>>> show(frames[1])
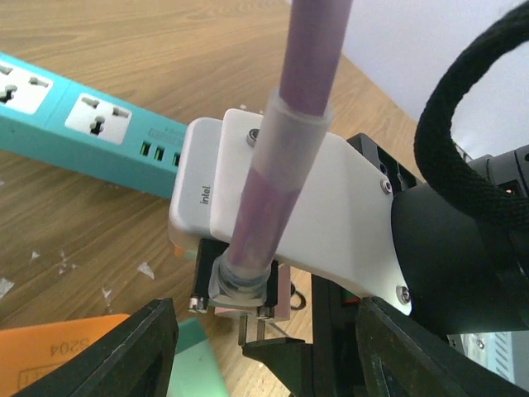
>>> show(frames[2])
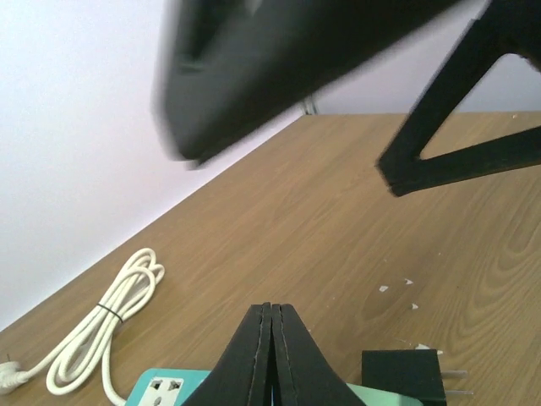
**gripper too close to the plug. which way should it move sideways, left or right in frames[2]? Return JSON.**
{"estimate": "left"}

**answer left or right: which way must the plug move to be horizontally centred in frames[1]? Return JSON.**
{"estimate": "right"}

